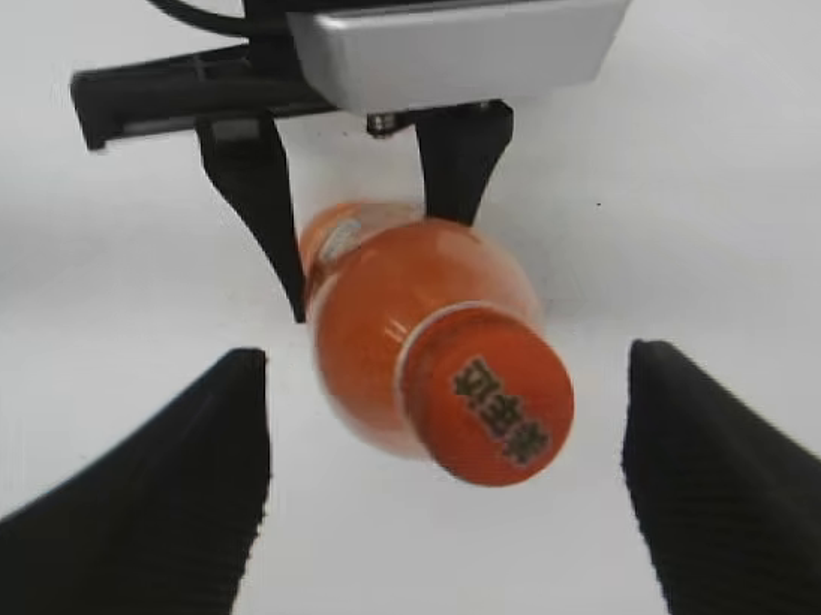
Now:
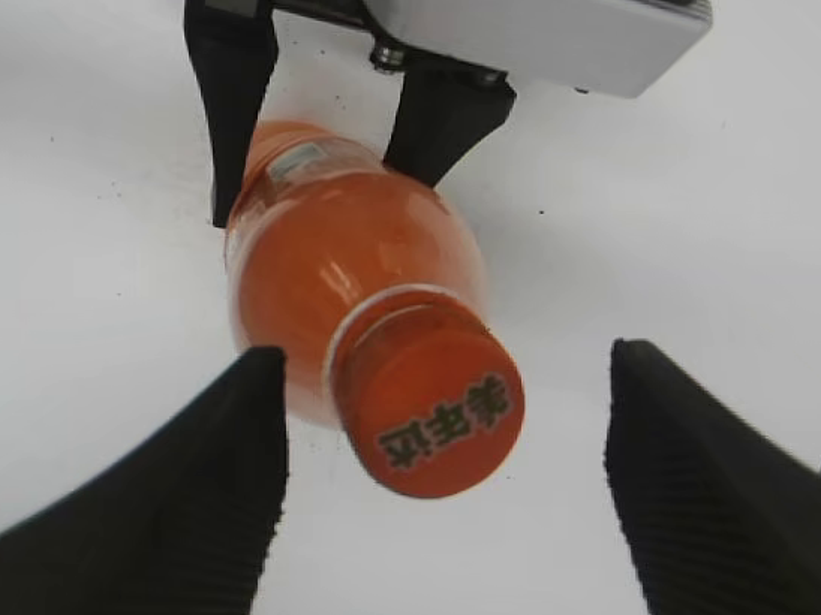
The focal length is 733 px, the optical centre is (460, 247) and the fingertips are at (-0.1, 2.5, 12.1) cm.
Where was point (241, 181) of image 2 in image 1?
[303, 275]
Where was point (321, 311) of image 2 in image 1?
[380, 355]
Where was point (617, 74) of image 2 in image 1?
[562, 65]
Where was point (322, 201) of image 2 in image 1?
[362, 264]
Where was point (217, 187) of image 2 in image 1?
[285, 288]
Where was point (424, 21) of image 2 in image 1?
[372, 92]
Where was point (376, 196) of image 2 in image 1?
[405, 244]
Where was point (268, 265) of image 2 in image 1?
[331, 333]
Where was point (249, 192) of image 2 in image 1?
[311, 281]
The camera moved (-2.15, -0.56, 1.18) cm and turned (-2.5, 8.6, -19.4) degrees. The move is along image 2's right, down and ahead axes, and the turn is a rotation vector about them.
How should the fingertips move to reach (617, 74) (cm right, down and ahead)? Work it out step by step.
In image 1: (562, 65)
Lens distortion: small
Without the rotation = (562, 65) rotated by (2.5, -8.6, 19.4) degrees = (513, 60)
Parallax in x = 513 - 617 = -104 px
Pixels from centre = 513 - 460 = 53 px
Depth = (focal length * move right - pixels from centre * move ahead) / parallax = (733 * (-2.15) - 53 * 1.18) / (-104) = (-1575.95 - 62.54) / (-104) = -1638.49 / (-104) = 15.8 cm
Right of the camera = (x - centre x) * depth / focal length = (617 - 460) * 15.8 / 733 = 3.4 cm
Down from the camera = (y - centre y) * depth / focal length = (74 - 247) * 15.8 / 733 = -3.7 cm
From the fingertips = (right, down, depth) - fingertips = (3.4, -3.7, 15.8) - (-0.1, 2.5, 12.1) = (3.5, -6.2, 3.7) cm
Would closing now pinch that exact spot? no
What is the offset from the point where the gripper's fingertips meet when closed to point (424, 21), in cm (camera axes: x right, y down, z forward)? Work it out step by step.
In image 1: (372, 92)
Lens distortion: small
Without the rotation = (372, 92) rotated by (2.5, -8.6, 19.4) degrees = (323, 14)
Parallax in x = 323 - 424 = -101 px
Pixels from centre = 323 - 460 = -137 px
Depth = (focal length * move right - pixels from centre * move ahead) / parallax = (733 * (-2.15) - (-137) * 1.18) / (-101) = (-1575.95 - (-161.66)) / (-101) = -1414.29 / (-101) = 14.0 cm
Right of the camera = (x - centre x) * depth / focal length = (424 - 460) * 14.0 / 733 = -0.7 cm
Down from the camera = (y - centre y) * depth / focal length = (21 - 247) * 14.0 / 733 = -4.3 cm
From the fingertips = (right, down, depth) - fingertips = (-0.7, -4.3, 14.0) - (-0.1, 2.5, 12.1) = (-0.6, -6.8, 1.9) cm
Would closing now pinch that exact spot? no
